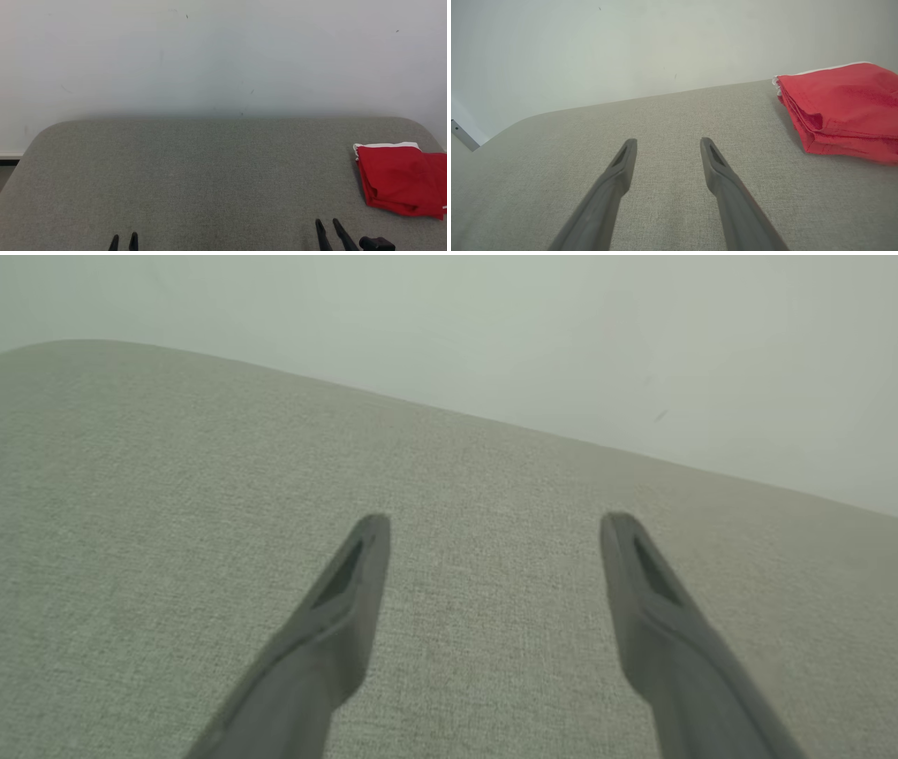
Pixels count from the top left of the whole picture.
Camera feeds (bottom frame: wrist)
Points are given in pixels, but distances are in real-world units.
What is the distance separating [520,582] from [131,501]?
0.20 metres

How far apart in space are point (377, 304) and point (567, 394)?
0.24m

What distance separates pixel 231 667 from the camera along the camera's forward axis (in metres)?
0.22

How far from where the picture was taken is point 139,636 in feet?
0.73

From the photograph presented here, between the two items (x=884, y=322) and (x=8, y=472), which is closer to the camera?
(x=8, y=472)

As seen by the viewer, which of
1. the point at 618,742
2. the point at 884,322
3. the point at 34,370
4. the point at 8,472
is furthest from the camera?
the point at 884,322

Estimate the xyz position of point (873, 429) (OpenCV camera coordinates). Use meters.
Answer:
(0.538, -0.099, 0.659)

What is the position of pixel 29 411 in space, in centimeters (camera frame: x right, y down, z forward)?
(-25.7, -5.9, 35.4)

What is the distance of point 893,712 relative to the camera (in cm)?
26.7

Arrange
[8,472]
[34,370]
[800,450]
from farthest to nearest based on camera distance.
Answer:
[800,450]
[34,370]
[8,472]

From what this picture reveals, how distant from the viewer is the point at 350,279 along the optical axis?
2.009 feet

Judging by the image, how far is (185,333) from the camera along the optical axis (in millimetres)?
647

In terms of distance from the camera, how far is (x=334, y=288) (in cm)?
61.8

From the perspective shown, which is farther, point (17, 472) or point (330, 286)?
point (330, 286)

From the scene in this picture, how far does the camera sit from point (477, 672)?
0.24 meters

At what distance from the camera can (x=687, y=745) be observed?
0.07m

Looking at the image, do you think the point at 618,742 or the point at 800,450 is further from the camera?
the point at 800,450

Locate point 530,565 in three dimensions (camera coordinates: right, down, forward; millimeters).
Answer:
(46, 32, 302)

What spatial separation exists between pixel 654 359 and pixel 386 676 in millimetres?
542

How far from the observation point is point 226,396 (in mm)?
413

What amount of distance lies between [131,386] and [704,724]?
1.421 feet

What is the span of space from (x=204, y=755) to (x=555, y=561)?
26.1cm

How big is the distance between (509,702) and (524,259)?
0.51 m
